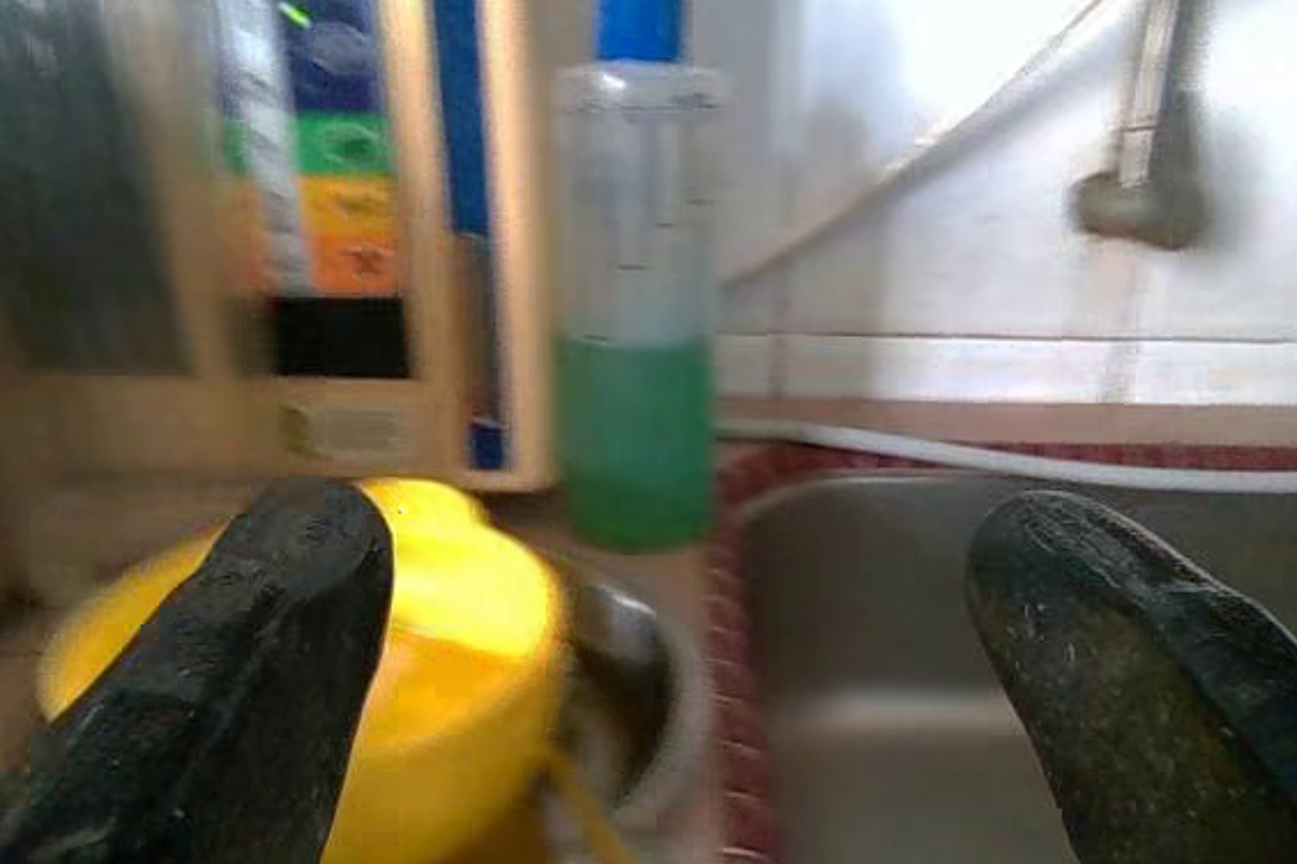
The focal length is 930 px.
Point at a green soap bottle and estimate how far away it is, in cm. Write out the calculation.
Location: (641, 319)
Opposite edges: (558, 245), (710, 245)
Apparent span = 710 - 558 = 152 px
Actual span ≈ 5.3 cm
Depth = focal length · actual span / apparent span = 930 · 5.3 / 152 = 32.4 cm
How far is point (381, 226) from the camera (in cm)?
32.4
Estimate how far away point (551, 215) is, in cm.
32.4
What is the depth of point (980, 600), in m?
0.10
